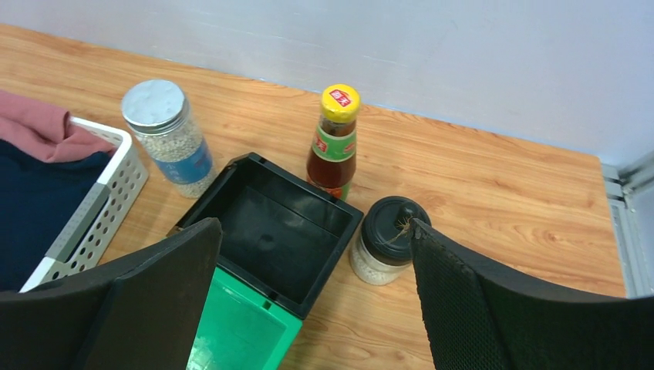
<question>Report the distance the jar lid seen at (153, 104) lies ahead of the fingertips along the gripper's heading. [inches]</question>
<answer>Roughly 6.6 inches.</answer>
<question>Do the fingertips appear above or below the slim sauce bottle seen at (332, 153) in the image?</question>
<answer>In the image, the fingertips are below the slim sauce bottle seen at (332, 153).</answer>
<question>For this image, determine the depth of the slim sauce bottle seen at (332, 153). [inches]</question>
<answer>Depth: 11.9 inches.</answer>
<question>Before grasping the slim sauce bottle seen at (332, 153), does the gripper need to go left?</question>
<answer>No</answer>
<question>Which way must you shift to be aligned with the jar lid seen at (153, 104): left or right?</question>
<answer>That's left.</answer>
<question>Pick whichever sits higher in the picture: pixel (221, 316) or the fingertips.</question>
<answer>The fingertips are higher in the picture.</answer>
